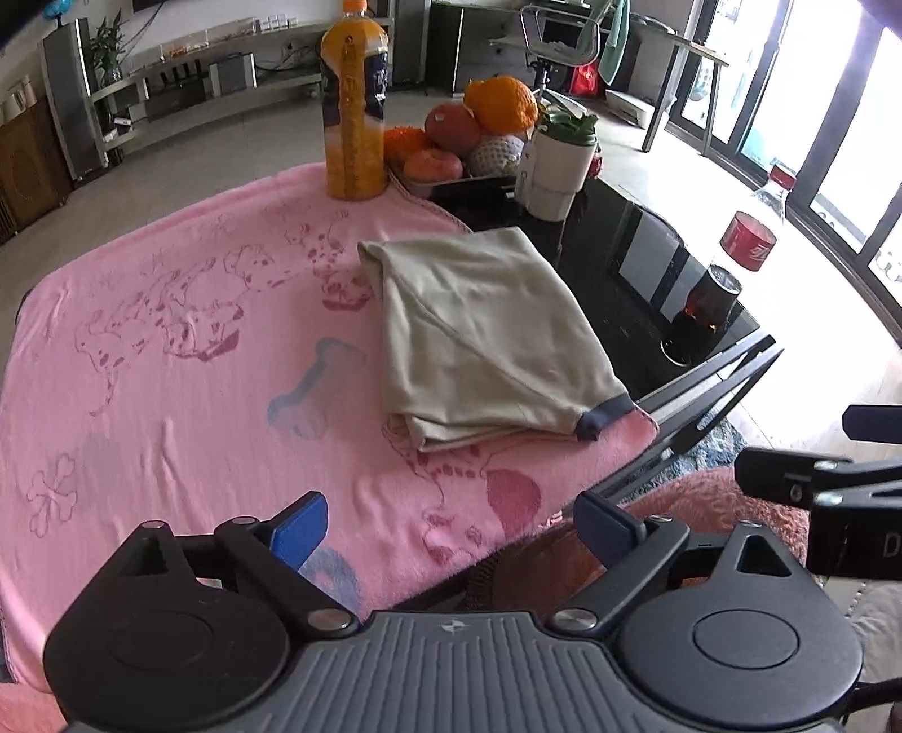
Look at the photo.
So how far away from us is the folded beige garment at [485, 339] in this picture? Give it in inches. Approximately 15.2 inches.
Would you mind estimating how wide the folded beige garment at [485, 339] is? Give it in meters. Maybe 0.202 meters.
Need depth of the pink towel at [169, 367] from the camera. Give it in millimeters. Looks like 361 millimeters.
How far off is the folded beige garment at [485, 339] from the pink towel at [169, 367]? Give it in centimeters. About 32.4 centimeters.
